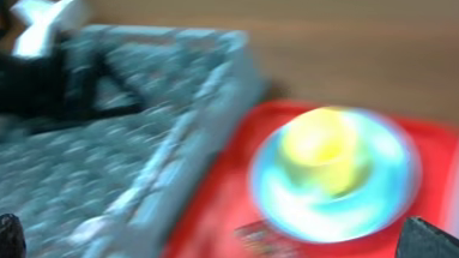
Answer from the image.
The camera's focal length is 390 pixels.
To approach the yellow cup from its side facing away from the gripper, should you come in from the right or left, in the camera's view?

right

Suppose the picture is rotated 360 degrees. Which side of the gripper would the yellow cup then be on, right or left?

right

